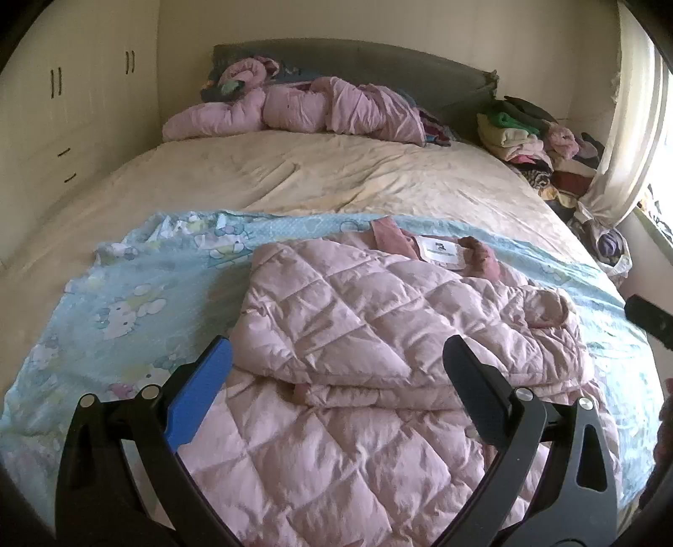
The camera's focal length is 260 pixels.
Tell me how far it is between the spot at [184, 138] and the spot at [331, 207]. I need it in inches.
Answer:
about 40.9 inches
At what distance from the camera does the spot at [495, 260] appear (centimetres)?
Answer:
about 40.1 centimetres
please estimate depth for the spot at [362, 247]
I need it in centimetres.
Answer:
about 38.8 centimetres
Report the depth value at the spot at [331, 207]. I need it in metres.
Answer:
about 0.556 metres
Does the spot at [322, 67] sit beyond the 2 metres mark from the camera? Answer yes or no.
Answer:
no
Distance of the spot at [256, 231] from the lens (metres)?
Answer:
about 0.424 metres
